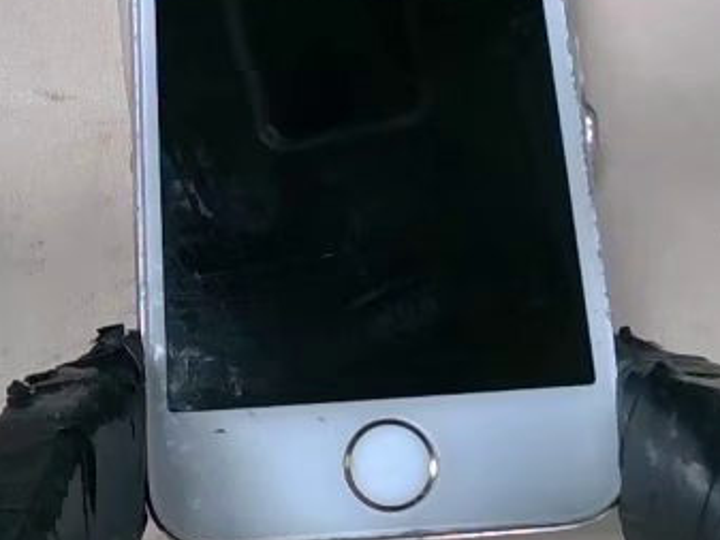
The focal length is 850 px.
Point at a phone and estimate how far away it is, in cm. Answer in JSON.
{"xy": [377, 325], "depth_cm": 9.9}
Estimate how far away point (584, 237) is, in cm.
10.0
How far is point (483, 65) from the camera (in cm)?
10.4
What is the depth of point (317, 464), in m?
0.096
